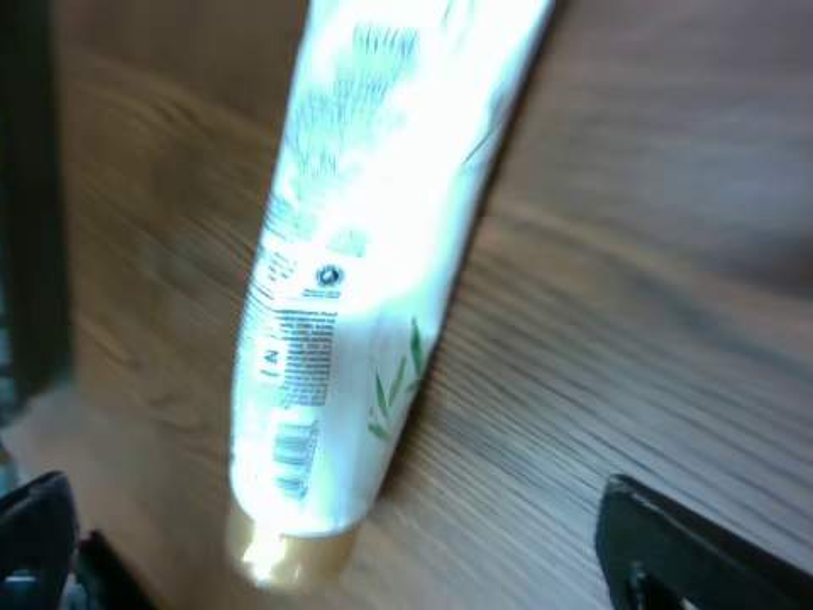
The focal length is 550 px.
- If this photo were flipped upside down, would the barcode seen at (295, 434) appear above the tube seen at (412, 65)?
A. yes
B. no
- A
- Cutting away the image from the bottom up, is the barcode seen at (295, 434) gone before the tube seen at (412, 65)?
A. no
B. yes
- B
